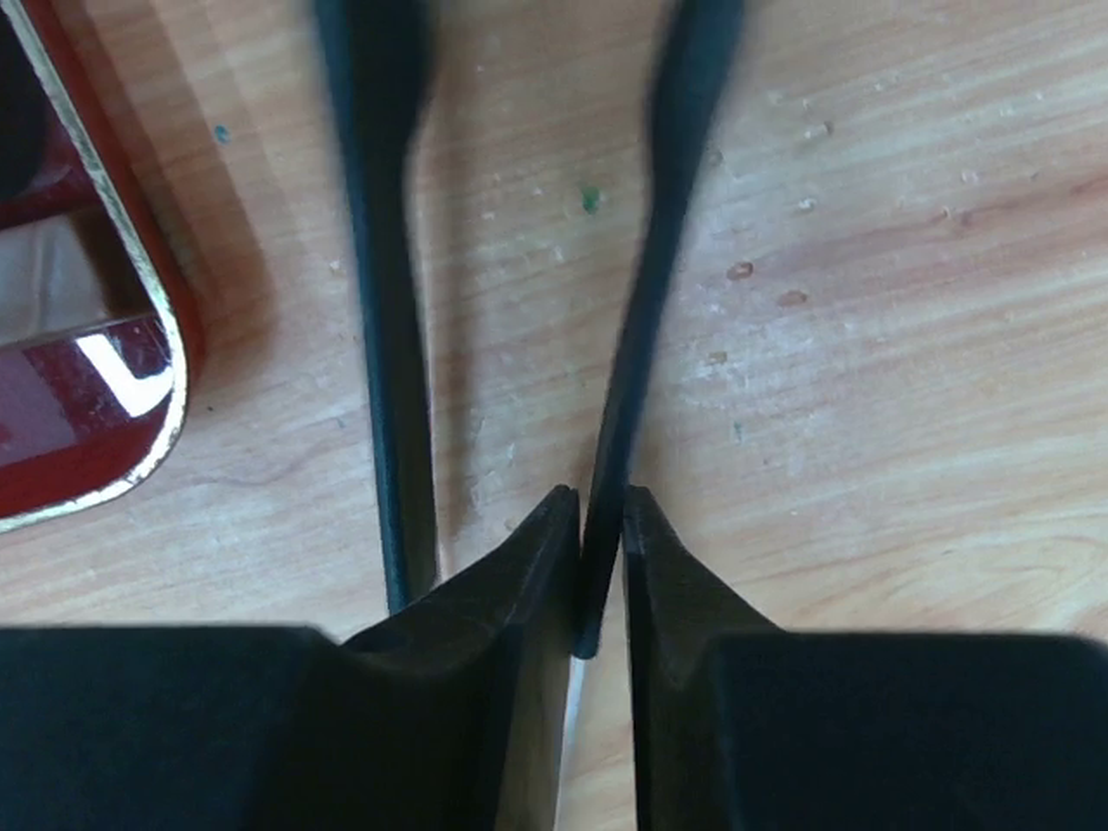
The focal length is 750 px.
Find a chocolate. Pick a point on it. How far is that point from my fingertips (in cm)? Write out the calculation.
Where the fingertips would meet: pixel (600, 510), depth ~ 14.9 cm
Chocolate: pixel (12, 289), depth ~ 12.2 cm
Ahead = object depth - fingertip depth = 12.2 - 14.9 = -2.7 cm
Right of the fingertips ~ -9.6 cm
Down from the fingertips ~ -4.0 cm
Straight-line distance = sqrt(ahead**2 + right**2 + down**2) = sqrt((-2.7)**2 + (-9.6)**2 + (-4.0)**2) = 10.7 cm
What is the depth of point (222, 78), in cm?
12.9
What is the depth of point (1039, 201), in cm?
14.0
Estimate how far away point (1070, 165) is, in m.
0.138
